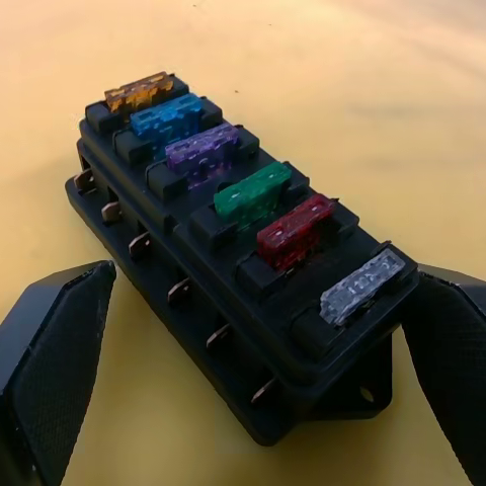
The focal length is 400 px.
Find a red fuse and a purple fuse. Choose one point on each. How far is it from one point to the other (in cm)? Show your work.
Red fuse: pixel (286, 242), depth ≈ 7.9 cm
Purple fuse: pixel (201, 156), depth ≈ 9.8 cm
Difference in the image plane ≈ 2.7 cm
Depth difference = 9.8 − 7.9 = 1.9 cm
Distance = √(difference in the image plane² + depth difference²) = √(2.7² + 1.9²) = 3.3 cm
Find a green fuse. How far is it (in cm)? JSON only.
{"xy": [247, 201], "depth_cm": 8.7}
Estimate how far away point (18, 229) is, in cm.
12.0
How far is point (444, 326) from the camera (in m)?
0.078
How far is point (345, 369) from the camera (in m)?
0.075
